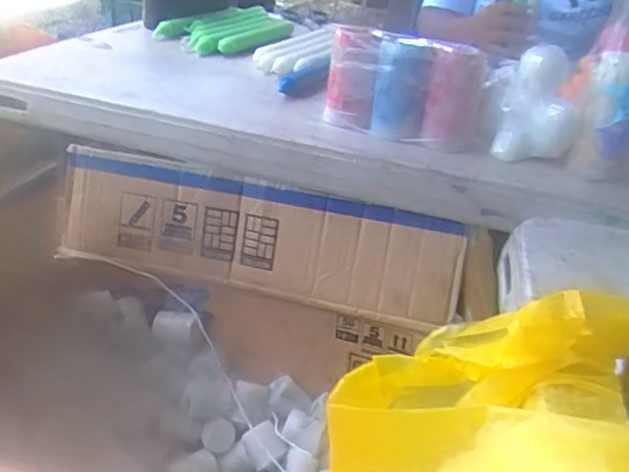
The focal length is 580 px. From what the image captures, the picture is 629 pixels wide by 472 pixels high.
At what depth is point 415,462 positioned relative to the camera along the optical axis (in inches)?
10.96

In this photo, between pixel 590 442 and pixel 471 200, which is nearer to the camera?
pixel 590 442

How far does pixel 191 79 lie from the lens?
0.714 meters

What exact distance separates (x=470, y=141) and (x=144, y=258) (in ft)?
1.199

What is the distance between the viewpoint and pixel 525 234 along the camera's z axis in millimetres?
441

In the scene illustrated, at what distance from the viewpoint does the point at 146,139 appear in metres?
0.623

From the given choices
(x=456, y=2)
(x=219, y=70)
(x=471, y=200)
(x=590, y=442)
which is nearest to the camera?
(x=590, y=442)

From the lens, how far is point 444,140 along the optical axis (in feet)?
1.866

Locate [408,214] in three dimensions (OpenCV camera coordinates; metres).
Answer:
(0.091, -0.020, 0.560)

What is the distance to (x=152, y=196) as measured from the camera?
2.039 feet

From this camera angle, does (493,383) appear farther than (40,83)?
No

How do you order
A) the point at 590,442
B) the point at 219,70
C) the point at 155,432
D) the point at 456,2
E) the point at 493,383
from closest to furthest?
the point at 590,442 → the point at 493,383 → the point at 155,432 → the point at 219,70 → the point at 456,2

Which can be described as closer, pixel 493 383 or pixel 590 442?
pixel 590 442

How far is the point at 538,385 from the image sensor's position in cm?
29.2

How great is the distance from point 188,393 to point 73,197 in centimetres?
24.8

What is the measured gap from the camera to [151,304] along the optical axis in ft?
2.092

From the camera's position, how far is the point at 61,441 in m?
0.594

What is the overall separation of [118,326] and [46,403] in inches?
4.07

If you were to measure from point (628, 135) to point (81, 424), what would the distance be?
59.8cm

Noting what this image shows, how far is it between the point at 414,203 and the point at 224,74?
332mm

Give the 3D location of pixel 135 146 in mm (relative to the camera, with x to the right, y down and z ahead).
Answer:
(-193, -97, 627)

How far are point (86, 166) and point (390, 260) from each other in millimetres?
345

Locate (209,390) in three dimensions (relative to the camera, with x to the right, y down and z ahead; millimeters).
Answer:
(-112, 164, 616)
